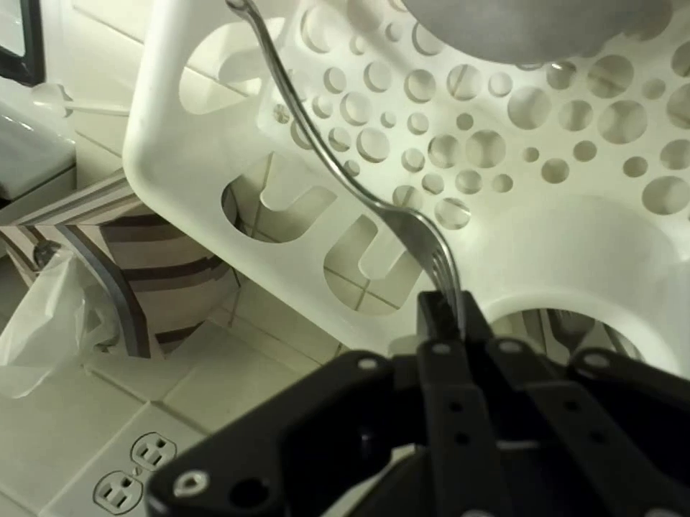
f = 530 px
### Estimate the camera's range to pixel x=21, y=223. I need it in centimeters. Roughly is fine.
38 centimeters

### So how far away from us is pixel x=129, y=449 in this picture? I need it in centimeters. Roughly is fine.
43 centimeters

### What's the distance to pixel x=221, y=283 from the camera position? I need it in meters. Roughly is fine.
0.44 meters

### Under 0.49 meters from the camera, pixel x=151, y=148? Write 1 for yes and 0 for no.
1

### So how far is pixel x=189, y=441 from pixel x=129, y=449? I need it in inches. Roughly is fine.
2 inches

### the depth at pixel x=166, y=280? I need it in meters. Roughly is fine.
0.38 meters

